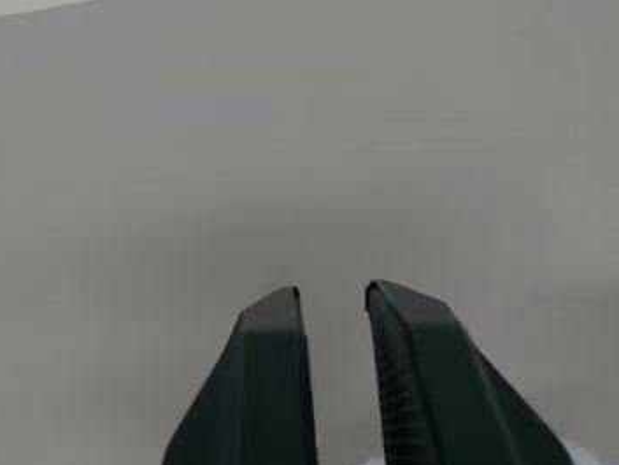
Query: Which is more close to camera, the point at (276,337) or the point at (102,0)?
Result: The point at (276,337).
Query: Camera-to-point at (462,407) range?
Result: 7 centimetres.
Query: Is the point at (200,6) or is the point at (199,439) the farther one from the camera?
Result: The point at (200,6).
